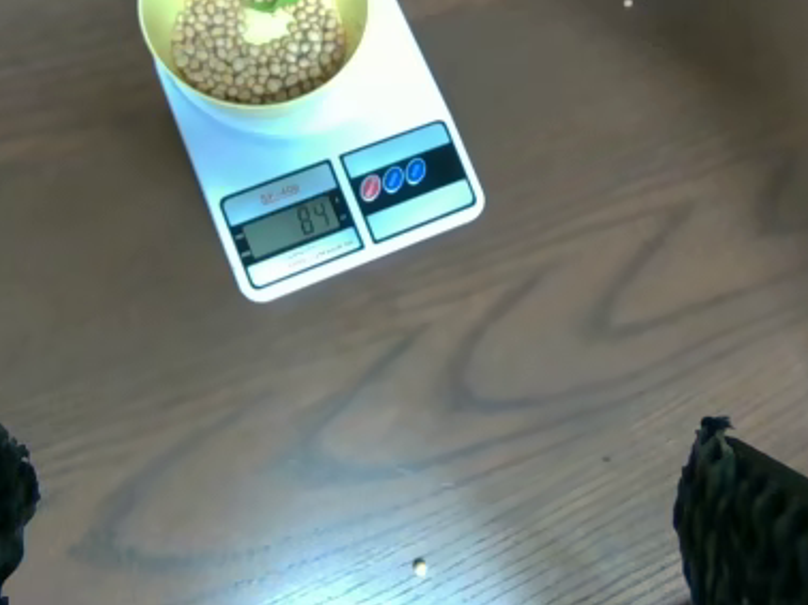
- So is the white scale seen at 330,189 left of the fingers, or right of them? Reply in plain English.
- Relative to the end effector, the white scale seen at 330,189 falls on the left.
- How far away along the pointing direction is the white scale seen at 330,189 from the gripper fingertips (centimeters)? Reply in plain English.
- The axial distance from the jaws to the white scale seen at 330,189 is 29.6 cm.
